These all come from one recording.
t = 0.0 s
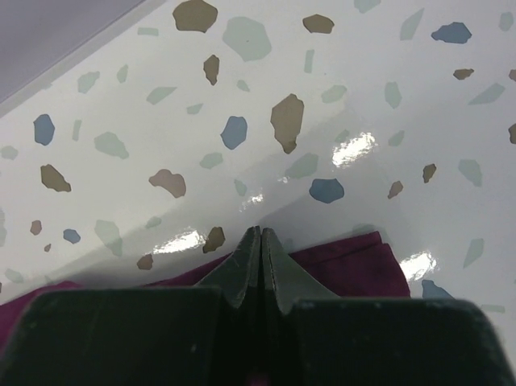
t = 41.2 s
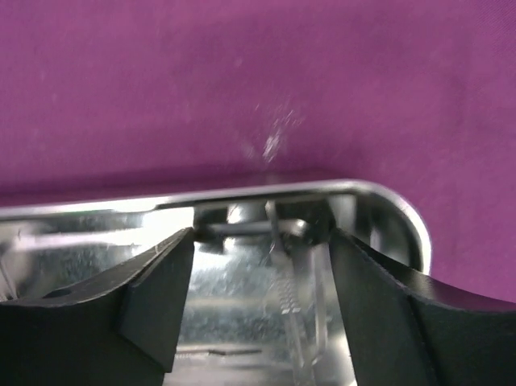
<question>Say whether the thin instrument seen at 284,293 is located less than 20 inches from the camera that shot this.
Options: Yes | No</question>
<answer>Yes</answer>
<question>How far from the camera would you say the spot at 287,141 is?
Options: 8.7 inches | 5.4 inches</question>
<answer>5.4 inches</answer>
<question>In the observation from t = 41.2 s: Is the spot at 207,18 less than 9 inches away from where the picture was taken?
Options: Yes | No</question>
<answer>Yes</answer>
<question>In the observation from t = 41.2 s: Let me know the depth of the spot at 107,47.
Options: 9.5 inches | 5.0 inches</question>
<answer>5.0 inches</answer>
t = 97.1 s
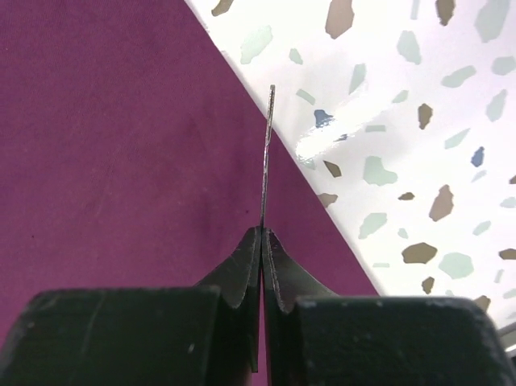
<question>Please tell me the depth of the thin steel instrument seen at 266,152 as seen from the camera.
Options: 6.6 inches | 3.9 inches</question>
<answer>6.6 inches</answer>
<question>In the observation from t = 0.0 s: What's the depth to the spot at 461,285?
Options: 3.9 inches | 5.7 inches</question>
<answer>5.7 inches</answer>
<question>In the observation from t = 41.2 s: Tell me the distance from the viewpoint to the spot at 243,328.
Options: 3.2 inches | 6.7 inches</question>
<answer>6.7 inches</answer>
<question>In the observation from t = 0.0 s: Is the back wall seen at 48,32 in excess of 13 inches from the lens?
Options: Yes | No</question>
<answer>No</answer>
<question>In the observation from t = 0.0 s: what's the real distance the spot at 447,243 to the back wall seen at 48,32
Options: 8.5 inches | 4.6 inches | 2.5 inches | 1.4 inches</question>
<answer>8.5 inches</answer>
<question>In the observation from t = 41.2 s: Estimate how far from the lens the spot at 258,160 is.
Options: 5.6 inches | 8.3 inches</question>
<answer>5.6 inches</answer>
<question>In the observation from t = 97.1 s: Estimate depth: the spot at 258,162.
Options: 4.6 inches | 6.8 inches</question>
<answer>6.8 inches</answer>
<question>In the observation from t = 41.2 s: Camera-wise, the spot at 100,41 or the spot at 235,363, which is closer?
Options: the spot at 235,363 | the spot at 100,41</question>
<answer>the spot at 100,41</answer>
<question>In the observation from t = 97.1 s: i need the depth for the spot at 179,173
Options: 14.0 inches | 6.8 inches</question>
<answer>6.8 inches</answer>
